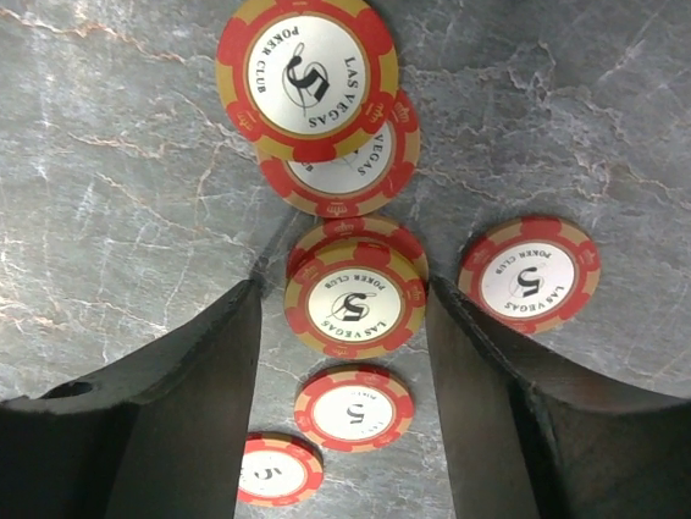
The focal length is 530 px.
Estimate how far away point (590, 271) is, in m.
0.15
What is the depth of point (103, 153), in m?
0.13
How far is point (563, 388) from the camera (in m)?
0.07
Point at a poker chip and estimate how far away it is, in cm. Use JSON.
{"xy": [305, 70], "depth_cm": 11.5}
